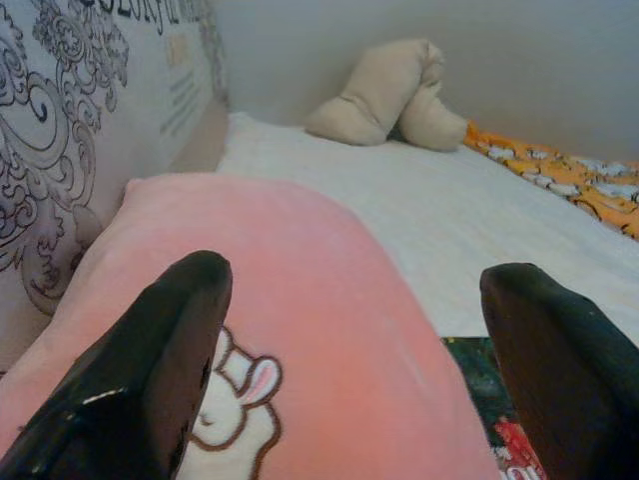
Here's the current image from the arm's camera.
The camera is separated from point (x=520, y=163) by 117.1 cm.
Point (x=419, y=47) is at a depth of 113.5 cm.
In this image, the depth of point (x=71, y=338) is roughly 17.8 cm.
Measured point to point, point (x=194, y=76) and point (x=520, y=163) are 91.7 cm apart.
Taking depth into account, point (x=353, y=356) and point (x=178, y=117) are 51.3 cm apart.
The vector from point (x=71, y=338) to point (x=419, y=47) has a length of 118.7 cm.
